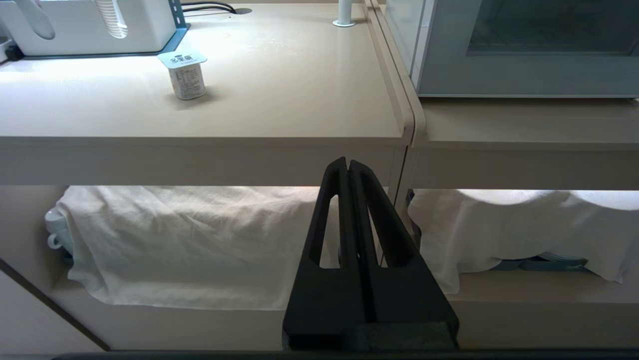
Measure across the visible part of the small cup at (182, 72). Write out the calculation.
Physical size ≈ 7.4 cm
Edges: (181, 51), (184, 99)
Apparent size = √((184 - 181)² + (99 - 51)²) = 48 px
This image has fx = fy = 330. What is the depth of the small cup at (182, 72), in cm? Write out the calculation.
Distance = focal length × physical size / apparent size = 330 × 7.4 / 48 = 50.9 cm
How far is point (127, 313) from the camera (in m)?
0.857
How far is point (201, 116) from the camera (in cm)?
49.6
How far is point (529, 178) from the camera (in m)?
0.498
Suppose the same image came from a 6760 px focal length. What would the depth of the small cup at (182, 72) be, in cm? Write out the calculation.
Distance = focal length × physical size / apparent size = 6760 × 7.4 / 48 = 1042.2 cm
